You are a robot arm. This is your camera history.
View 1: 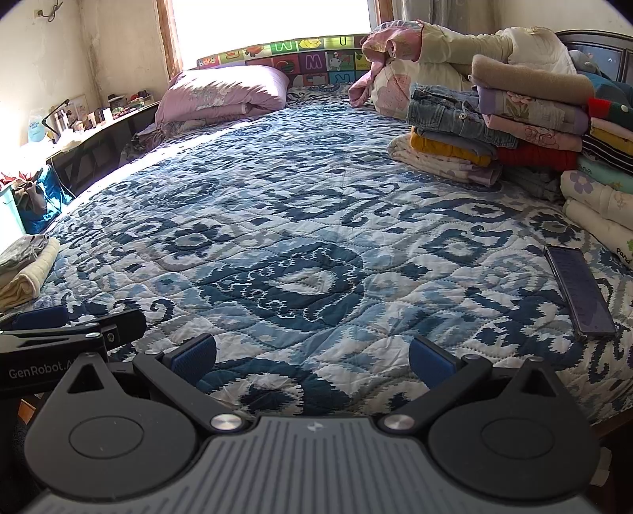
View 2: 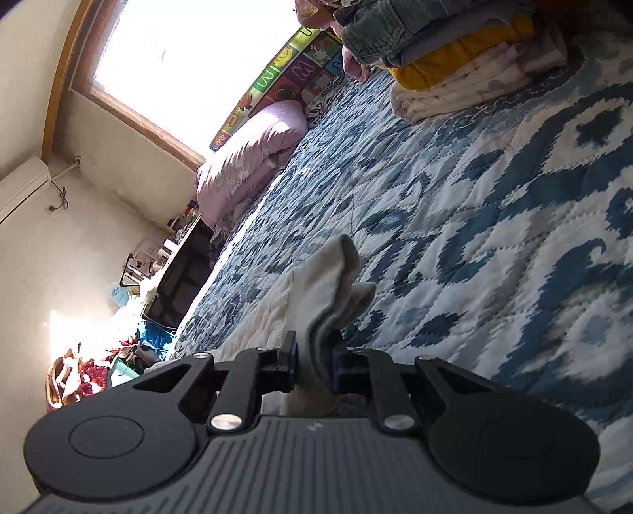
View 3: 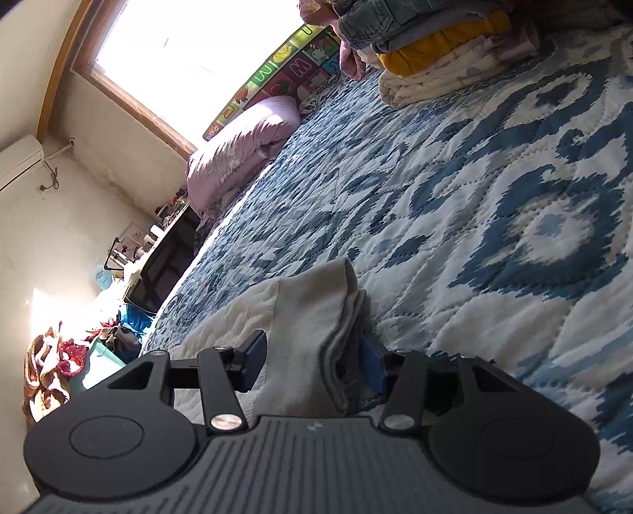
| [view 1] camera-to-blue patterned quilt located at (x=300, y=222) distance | 18.1 inches |
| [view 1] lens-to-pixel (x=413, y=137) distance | 21.0 inches |
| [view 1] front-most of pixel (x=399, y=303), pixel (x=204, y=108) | Pixel (x=399, y=303) |
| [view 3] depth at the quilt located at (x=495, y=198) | 5.3 inches |
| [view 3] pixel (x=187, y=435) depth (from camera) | 2.0 inches |
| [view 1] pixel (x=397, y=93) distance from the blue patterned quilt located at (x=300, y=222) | 31.2 inches |
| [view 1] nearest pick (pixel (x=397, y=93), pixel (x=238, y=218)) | Pixel (x=238, y=218) |
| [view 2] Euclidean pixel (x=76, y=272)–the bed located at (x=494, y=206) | 90.5 inches |
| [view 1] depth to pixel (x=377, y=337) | 11.0 inches |
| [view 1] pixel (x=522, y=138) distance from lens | 15.6 inches |
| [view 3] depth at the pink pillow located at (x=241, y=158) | 42.6 inches |
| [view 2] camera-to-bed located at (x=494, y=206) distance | 6.4 inches |
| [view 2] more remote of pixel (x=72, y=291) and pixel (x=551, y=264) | Pixel (x=72, y=291) |
